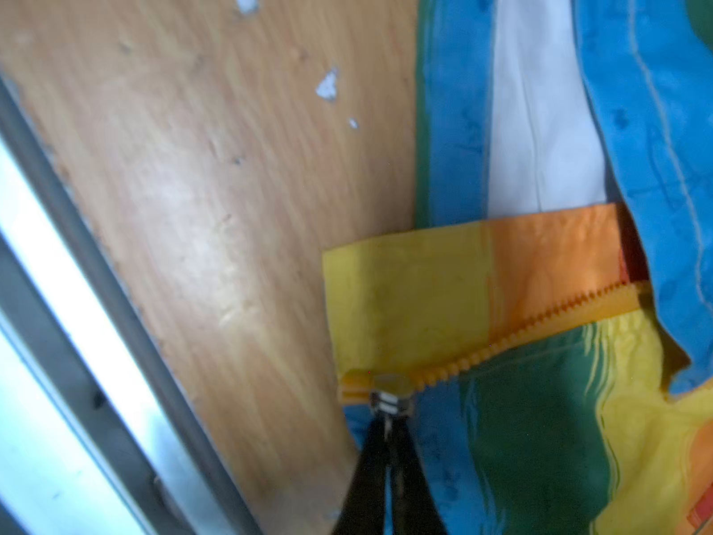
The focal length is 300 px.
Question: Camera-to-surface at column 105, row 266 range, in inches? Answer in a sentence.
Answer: The camera sees the surface at column 105, row 266 at a depth of 3.1 inches.

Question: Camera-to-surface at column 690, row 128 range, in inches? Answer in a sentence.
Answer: The camera sees the surface at column 690, row 128 at a depth of 3.6 inches.

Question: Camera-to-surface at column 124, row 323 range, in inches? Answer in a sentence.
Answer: The camera sees the surface at column 124, row 323 at a depth of 3.2 inches.

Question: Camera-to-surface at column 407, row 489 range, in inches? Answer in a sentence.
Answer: The camera sees the surface at column 407, row 489 at a depth of 2.6 inches.

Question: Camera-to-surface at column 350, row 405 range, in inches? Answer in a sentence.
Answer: The camera sees the surface at column 350, row 405 at a depth of 3.6 inches.

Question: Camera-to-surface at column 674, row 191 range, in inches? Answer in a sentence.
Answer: The camera sees the surface at column 674, row 191 at a depth of 3.7 inches.

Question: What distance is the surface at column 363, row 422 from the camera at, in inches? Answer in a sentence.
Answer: Measured from the camera, the surface at column 363, row 422 is 3.6 inches away.

